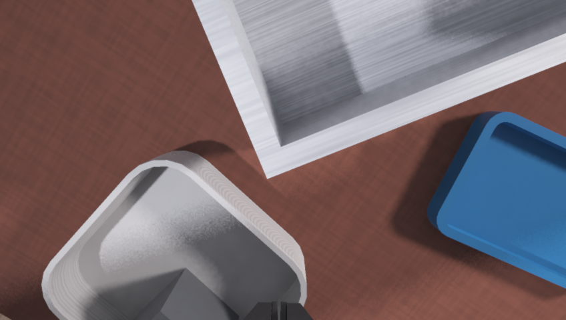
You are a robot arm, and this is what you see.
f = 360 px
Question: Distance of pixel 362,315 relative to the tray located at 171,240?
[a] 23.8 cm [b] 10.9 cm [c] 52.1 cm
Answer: [b] 10.9 cm

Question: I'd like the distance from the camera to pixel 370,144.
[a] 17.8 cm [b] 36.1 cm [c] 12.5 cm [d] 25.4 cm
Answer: [a] 17.8 cm

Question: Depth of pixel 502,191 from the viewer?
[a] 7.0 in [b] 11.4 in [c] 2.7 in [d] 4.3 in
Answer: [a] 7.0 in

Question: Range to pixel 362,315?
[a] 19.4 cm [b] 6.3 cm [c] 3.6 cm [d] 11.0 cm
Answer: [a] 19.4 cm

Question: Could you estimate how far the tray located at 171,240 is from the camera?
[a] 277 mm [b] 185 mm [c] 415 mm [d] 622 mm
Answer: [b] 185 mm

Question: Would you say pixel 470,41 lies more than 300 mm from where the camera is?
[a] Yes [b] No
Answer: [b] No

